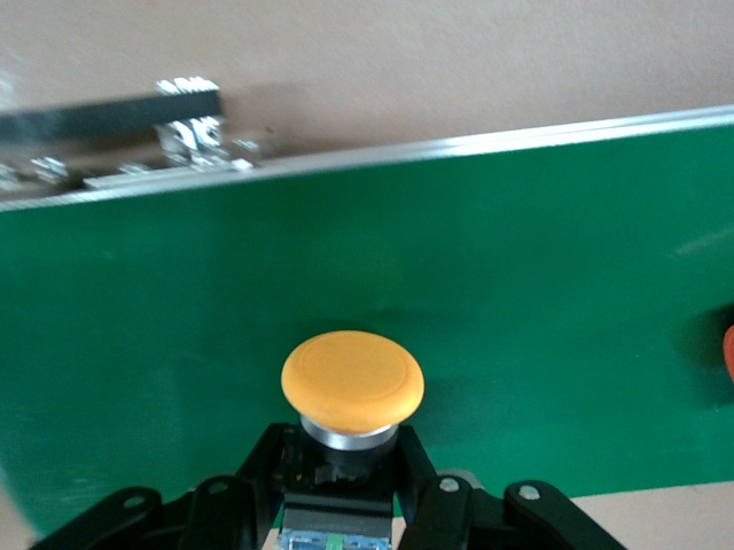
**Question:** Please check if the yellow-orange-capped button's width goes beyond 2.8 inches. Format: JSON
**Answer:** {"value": false}

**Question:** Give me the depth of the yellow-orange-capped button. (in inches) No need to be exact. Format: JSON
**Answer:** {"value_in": 5}

